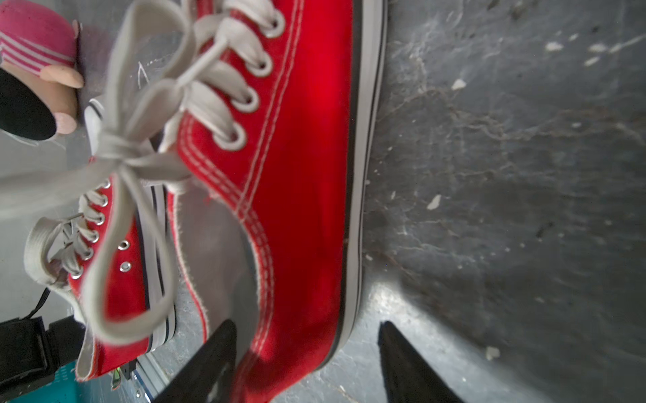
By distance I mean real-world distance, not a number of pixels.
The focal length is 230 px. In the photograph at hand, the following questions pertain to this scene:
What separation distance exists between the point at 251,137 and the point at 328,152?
31 millimetres

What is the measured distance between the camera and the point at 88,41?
31.6 centimetres

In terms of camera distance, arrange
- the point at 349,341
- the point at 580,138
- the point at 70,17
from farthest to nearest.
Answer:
the point at 70,17 > the point at 349,341 > the point at 580,138

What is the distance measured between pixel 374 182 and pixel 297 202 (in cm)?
4.6

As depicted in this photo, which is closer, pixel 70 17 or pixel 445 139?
pixel 445 139

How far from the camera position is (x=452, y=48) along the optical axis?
9.1cm

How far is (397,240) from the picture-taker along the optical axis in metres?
0.110

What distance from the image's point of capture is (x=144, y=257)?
0.221m

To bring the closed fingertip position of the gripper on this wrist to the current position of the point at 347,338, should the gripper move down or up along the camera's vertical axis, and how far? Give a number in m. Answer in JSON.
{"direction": "down", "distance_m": 0.019}

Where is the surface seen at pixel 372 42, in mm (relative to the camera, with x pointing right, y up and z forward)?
(26, 63, 96)

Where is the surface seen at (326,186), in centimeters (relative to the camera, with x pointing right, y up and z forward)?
(0.6, 0.6, 9.4)

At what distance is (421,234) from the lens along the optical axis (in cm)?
10.4

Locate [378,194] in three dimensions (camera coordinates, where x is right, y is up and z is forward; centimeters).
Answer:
(3.3, 0.3, 11.3)

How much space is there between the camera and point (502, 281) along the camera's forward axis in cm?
9.0

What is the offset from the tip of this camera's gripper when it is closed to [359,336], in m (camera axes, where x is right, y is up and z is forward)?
(0.027, -0.020, 0.032)

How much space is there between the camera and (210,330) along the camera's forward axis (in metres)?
0.088

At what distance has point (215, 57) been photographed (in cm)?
7.7

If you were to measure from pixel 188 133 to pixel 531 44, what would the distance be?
0.119 m

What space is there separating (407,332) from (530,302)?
0.167 feet

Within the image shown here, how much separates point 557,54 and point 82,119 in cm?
54.2

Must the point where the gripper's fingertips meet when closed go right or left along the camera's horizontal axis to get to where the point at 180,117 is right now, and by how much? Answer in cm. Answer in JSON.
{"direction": "left", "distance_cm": 4.3}

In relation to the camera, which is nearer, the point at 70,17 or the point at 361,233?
the point at 361,233

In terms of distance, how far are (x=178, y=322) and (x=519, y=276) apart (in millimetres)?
296

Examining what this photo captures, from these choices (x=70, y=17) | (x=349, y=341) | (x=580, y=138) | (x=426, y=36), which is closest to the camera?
(x=580, y=138)

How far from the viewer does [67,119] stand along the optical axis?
0.347m

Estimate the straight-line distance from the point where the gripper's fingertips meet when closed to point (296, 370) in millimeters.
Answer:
19

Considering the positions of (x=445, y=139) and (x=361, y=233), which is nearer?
(x=445, y=139)
